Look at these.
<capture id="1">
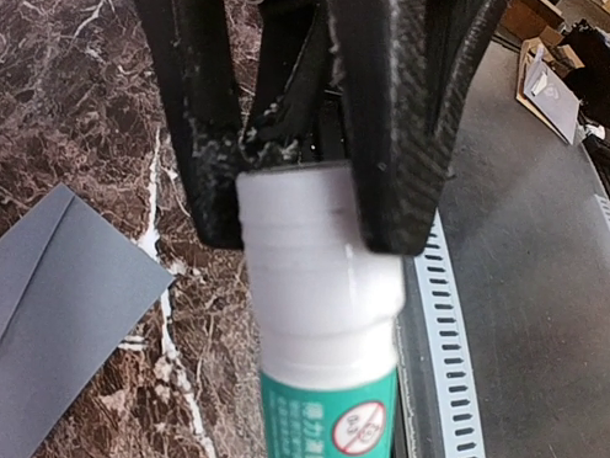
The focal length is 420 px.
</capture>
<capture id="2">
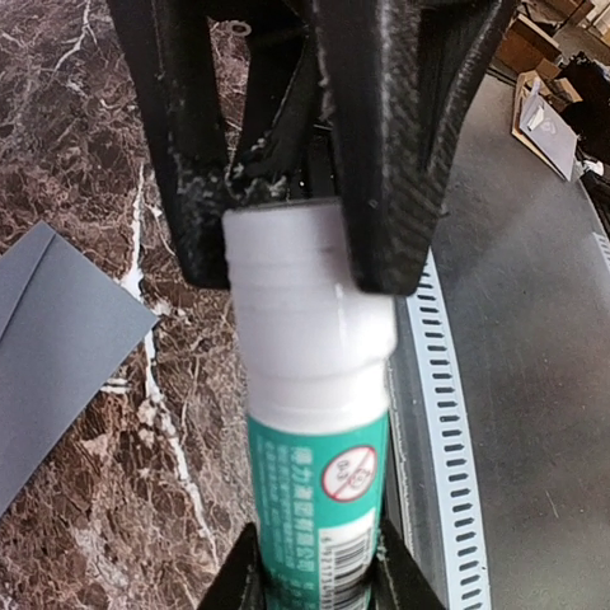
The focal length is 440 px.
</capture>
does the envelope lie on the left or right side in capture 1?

left

